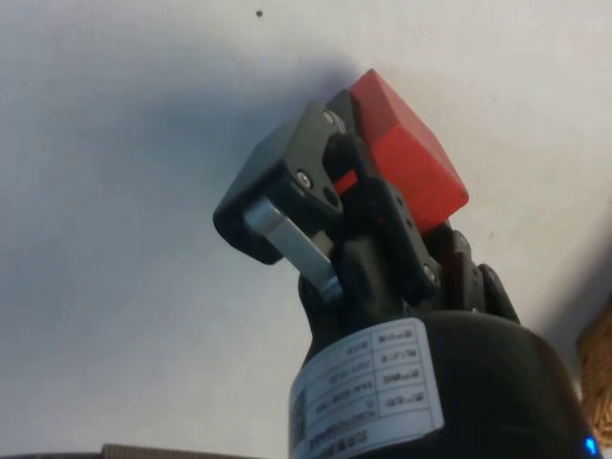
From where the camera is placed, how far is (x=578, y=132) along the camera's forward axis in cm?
31.3

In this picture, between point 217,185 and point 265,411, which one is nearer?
point 217,185

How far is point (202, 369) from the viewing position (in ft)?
1.285

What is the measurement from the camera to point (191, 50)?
0.254 meters

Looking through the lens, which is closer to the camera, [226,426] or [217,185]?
[217,185]

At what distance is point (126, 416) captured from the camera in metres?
0.412

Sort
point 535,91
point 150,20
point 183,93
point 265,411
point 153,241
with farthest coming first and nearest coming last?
point 265,411, point 153,241, point 535,91, point 183,93, point 150,20

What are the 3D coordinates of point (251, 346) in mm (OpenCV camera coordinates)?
(-38, 71, 384)

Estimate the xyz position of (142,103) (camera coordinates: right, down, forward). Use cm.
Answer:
(-7.5, -6.2, 26.6)

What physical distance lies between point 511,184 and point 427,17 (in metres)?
0.113

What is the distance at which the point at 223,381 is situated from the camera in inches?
15.84

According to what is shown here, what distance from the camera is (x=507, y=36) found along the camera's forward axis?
0.272 m

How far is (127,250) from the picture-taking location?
12.52 inches

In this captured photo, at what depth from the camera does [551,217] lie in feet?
1.145

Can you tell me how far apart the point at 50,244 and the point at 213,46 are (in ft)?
0.456

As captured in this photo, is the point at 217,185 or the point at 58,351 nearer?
the point at 217,185

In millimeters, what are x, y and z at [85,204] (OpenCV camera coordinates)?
(-112, -18, 296)

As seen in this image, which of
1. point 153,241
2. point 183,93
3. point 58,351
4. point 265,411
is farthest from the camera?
point 265,411

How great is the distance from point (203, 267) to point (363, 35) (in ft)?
0.508

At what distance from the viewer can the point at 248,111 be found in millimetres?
276

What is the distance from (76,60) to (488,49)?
7.29 inches

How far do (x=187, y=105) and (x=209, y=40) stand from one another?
3.2cm

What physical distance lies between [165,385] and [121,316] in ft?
0.238
